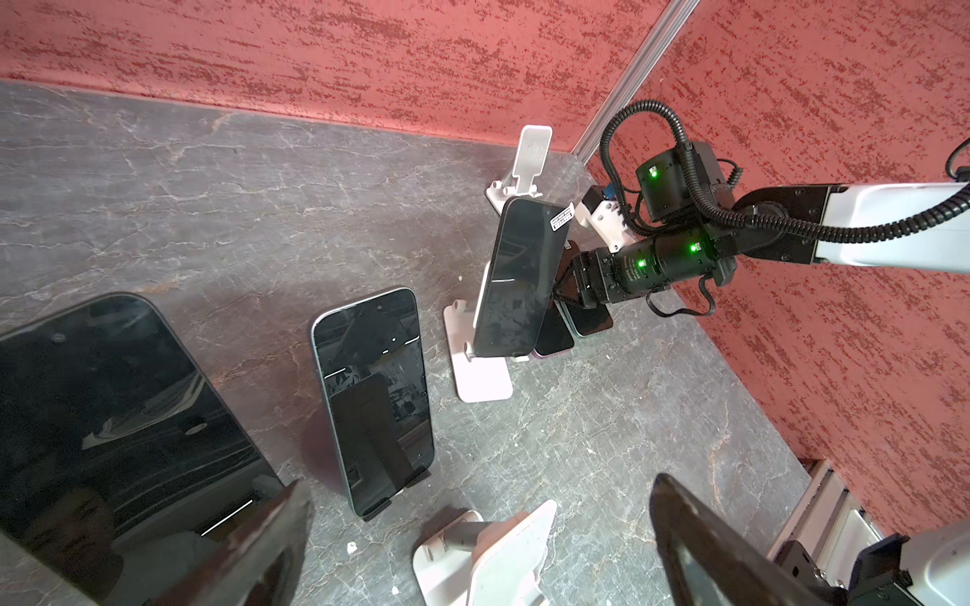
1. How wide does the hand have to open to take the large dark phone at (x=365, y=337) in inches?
2.8
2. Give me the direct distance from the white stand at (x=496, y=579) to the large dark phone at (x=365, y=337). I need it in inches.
6.0
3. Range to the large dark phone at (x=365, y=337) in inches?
8.3
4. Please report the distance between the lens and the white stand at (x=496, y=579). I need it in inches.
7.7
